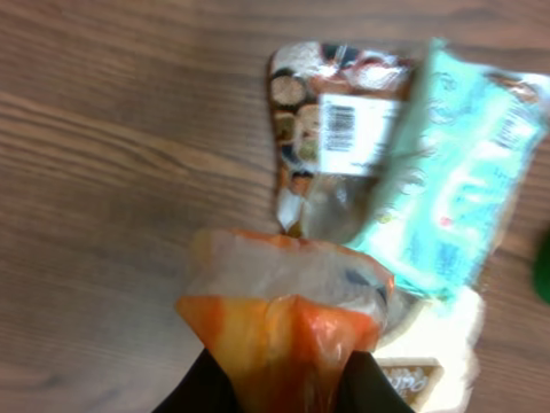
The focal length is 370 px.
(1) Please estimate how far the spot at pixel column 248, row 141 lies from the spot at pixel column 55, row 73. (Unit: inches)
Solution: roughly 4.3 inches
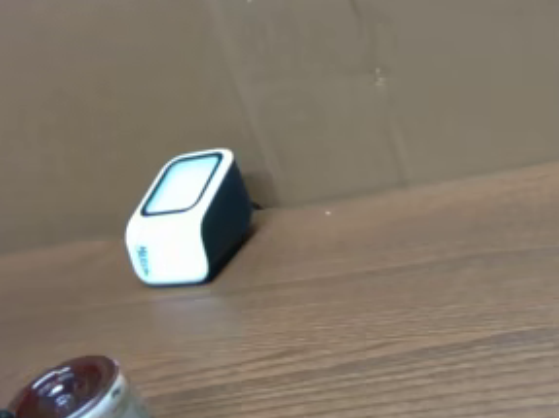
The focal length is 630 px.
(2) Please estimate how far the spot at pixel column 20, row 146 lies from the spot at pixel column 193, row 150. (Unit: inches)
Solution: roughly 9.6 inches
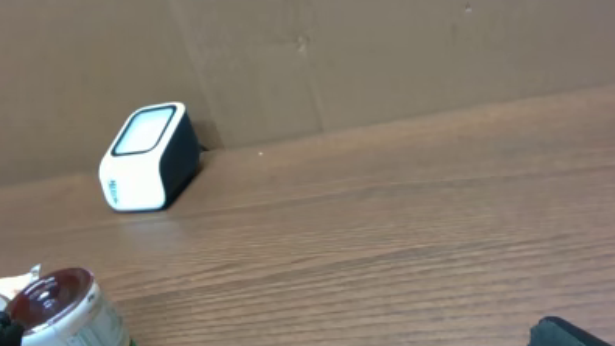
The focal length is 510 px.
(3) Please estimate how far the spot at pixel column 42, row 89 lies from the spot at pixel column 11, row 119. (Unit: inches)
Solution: roughly 3.8 inches
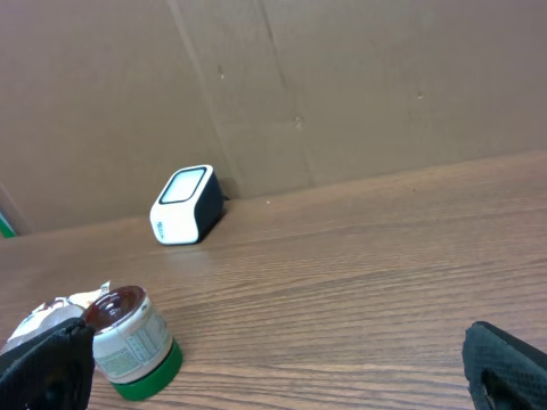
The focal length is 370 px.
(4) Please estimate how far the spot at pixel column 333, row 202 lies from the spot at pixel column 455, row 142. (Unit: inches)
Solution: roughly 8.1 inches
